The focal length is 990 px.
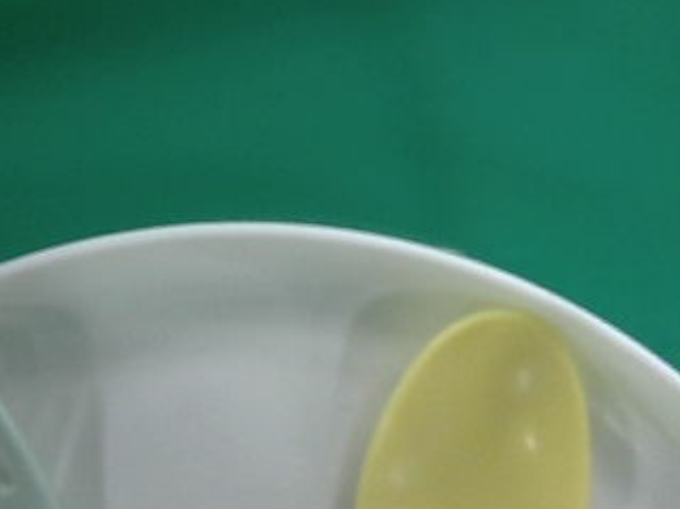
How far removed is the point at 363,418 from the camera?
5.84 inches

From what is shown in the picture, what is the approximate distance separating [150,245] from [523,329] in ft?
0.175

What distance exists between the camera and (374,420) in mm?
148

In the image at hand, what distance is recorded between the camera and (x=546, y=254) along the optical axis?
155 mm

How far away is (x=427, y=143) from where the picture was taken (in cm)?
15.3

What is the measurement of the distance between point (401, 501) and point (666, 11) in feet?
0.279

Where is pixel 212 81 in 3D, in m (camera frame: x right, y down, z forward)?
(-0.020, -0.026, 0.152)

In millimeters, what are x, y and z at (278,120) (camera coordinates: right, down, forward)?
(-10, -21, 152)

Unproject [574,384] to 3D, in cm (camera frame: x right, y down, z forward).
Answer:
(3.4, 1.9, 14.2)

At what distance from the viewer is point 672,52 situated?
152 mm

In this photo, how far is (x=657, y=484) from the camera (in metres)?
0.148

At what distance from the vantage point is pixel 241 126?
0.500 feet

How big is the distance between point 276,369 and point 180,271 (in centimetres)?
2.2

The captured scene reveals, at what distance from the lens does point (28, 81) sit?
151 mm

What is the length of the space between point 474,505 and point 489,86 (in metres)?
0.063

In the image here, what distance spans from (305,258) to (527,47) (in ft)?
0.162

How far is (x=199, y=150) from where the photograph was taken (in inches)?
6.00

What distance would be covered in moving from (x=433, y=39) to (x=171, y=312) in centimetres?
5.7
